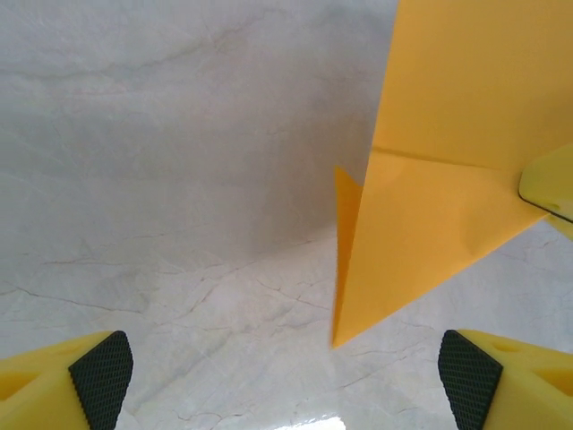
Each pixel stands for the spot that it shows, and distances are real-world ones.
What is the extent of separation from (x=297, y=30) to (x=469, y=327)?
276 millimetres

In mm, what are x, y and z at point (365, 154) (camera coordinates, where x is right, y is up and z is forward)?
(66, 49, 277)

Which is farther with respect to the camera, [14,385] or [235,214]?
[235,214]

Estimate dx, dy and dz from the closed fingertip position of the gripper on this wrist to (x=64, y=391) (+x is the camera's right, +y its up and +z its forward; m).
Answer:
(-0.043, 0.001, -0.026)

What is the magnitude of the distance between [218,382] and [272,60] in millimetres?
221

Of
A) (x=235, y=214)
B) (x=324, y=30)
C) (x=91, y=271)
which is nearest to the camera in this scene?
(x=91, y=271)

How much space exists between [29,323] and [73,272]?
30 millimetres

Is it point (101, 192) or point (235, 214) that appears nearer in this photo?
point (101, 192)

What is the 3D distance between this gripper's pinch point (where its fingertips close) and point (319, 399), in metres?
0.157

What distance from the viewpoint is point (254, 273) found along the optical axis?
8.80 inches

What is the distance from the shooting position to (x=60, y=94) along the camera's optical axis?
0.199m

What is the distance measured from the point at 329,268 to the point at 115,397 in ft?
0.576

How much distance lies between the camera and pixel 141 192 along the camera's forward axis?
206 mm

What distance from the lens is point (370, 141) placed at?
0.281m

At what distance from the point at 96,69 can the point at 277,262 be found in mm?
162

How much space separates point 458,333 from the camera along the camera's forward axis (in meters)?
0.085

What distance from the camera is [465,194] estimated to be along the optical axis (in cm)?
15.4

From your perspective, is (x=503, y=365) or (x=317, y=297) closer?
(x=503, y=365)

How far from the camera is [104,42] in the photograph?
0.214 meters

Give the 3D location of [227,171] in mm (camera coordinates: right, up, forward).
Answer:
(-35, 29, 230)

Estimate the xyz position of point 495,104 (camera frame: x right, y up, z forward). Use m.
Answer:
(0.100, 0.052, 0.163)

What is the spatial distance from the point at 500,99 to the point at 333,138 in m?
0.122

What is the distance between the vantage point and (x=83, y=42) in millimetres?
209

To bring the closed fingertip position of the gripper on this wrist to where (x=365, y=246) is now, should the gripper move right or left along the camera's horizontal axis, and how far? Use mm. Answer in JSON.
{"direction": "right", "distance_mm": 37}

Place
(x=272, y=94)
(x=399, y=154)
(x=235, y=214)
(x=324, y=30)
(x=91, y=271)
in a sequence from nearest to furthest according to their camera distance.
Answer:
(x=399, y=154), (x=91, y=271), (x=235, y=214), (x=272, y=94), (x=324, y=30)

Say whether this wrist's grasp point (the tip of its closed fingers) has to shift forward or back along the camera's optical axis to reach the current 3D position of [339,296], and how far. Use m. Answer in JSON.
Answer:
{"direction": "forward", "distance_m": 0.063}

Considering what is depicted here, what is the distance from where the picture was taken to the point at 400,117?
0.164 metres
